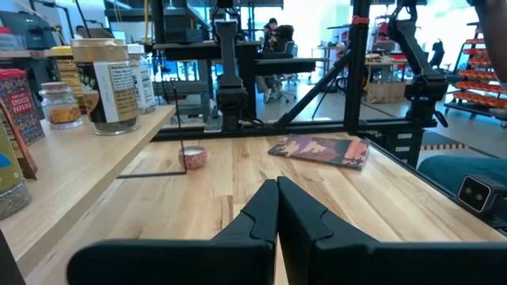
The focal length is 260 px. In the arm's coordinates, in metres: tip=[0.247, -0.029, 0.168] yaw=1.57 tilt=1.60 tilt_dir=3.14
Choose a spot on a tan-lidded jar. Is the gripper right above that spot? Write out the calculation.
Tan-lidded jar: at (101, 55)
Going straight down, the gripper lands: below the picture
Offset right in the picture ≈ -0.198 m
Offset up in the picture ≈ 0.231 m
Picture right, in the arm's axes = (cos(yaw), sin(yaw)) = (cos(1.57), sin(1.57)) = (0.001, 1.000)
Picture up, in the arm's axes = (-sin(yaw), cos(yaw)) = (-1.000, 0.001)
Move = offset right × picture right + offset up × picture up = -0.198 × (0.001, 1.000) + 0.231 × (-1.000, 0.001) = (-0.231, -0.198) m
New position = tip + move = (0.247, -0.029) + (-0.231, -0.198) = (0.016, -0.227) m
Length of the move = √((-0.231)² + (-0.198)²) = 0.304 m
Lined up (within 0.02 m)? 0.304 ≥ 0.02, so no
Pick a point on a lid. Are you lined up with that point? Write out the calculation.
Lid: at (59, 51)
Going straight down, the gripper lands: below the picture
Offset right in the picture ≈ -0.308 m
Offset up in the picture ≈ 0.312 m
Picture right, in the arm's axes = (cos(yaw), sin(yaw)) = (cos(1.57), sin(1.57)) = (0.001, 1.000)
Picture up, in the arm's axes = (-sin(yaw), cos(yaw)) = (-1.000, 0.001)
Move = offset right × picture right + offset up × picture up = -0.308 × (0.001, 1.000) + 0.312 × (-1.000, 0.001) = (-0.312, -0.308) m
New position = tip + move = (0.247, -0.029) + (-0.312, -0.308) = (-0.065, -0.337) m
Length of the move = √((-0.312)² + (-0.308)²) = 0.438 m
Lined up (within 0.02 m)? 0.438 ≥ 0.02, so no
